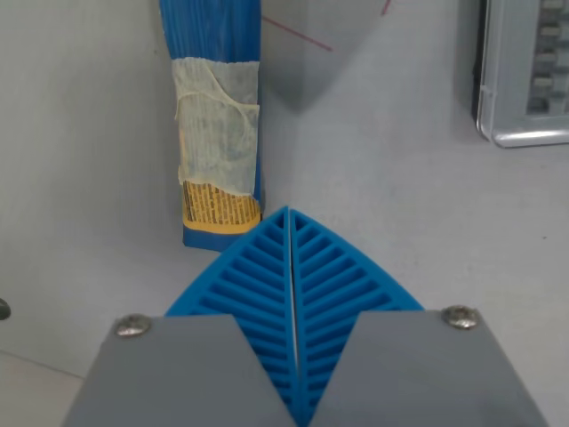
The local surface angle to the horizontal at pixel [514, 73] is 5 deg.
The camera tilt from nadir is 30 deg.
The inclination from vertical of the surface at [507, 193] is 90 deg.
